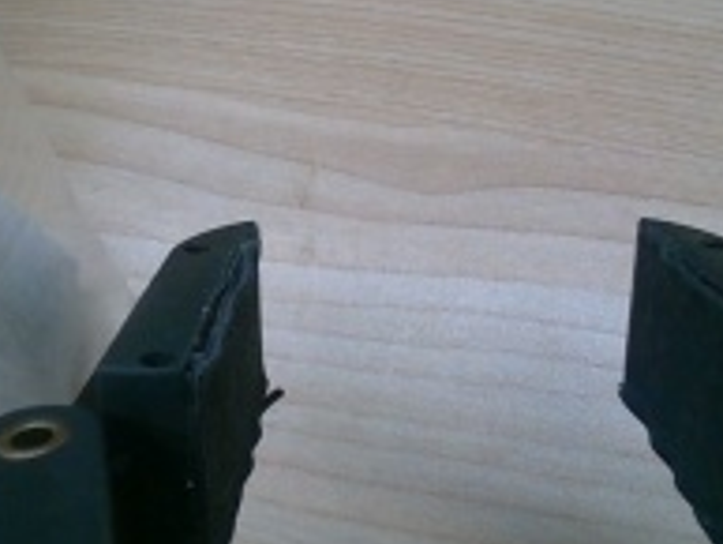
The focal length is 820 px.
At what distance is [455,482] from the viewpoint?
139 millimetres

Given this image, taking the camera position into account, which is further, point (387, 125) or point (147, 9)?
point (147, 9)

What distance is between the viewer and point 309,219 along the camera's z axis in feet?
0.555

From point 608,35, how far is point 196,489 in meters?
0.152

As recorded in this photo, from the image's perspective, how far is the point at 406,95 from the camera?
0.183m

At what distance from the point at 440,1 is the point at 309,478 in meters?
0.119

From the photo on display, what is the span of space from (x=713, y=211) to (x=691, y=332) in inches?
3.25

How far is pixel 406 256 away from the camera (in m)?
0.162

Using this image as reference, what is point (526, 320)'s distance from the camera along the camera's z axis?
152 millimetres

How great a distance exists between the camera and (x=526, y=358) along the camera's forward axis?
0.487ft

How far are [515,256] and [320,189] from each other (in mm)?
44

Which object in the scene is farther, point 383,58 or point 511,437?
point 383,58

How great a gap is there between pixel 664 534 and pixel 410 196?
0.079 metres

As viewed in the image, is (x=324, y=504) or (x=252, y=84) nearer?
(x=324, y=504)

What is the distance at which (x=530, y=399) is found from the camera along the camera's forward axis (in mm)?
144

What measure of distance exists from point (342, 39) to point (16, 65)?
8.3cm

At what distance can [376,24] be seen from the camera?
0.196 metres

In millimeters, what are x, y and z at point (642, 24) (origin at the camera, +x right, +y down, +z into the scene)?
(66, -58, 186)

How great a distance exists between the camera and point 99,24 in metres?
0.208

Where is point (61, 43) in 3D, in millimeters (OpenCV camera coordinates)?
(-76, -59, 206)

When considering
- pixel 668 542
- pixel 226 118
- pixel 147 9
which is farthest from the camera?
pixel 147 9

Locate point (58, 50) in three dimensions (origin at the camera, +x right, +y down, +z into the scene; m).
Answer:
(-0.077, -0.056, 0.205)

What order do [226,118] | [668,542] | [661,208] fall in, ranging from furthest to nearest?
[226,118] → [661,208] → [668,542]
